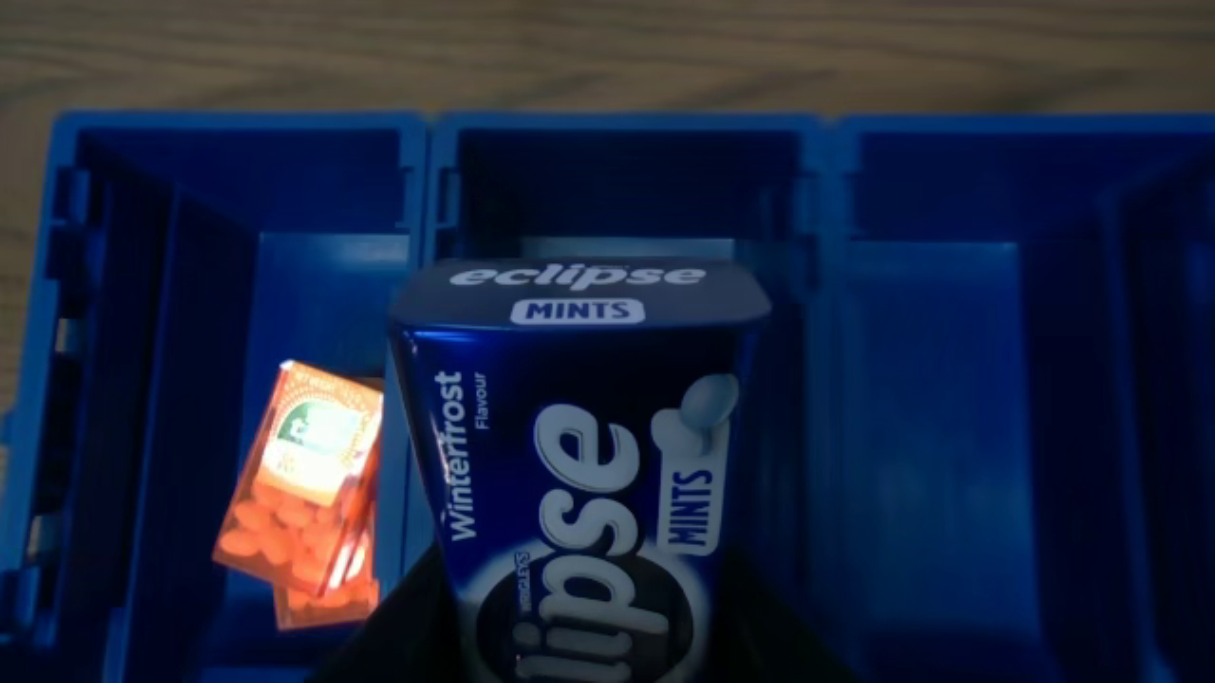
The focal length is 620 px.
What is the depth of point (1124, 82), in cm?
24.1
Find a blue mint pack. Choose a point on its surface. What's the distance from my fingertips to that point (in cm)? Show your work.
Where the fingertips would meet: pixel (606, 538), depth ≈ 9.9 cm
Blue mint pack: pixel (572, 361), depth ≈ 5.9 cm
Forward = object depth - fingertip depth = 5.9 - 9.9 = -4.0 cm
Right of the fingertips ≈ -0.3 cm
Down from the fingertips ≈ -2.9 cm
Distance = sqrt(forward^2 + right^2 + down^2) = sqrt((-4.0)^2 + (-0.3)^2 + (-2.9)^2) = 4.9 cm
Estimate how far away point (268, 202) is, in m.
0.21
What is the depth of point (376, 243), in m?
0.23
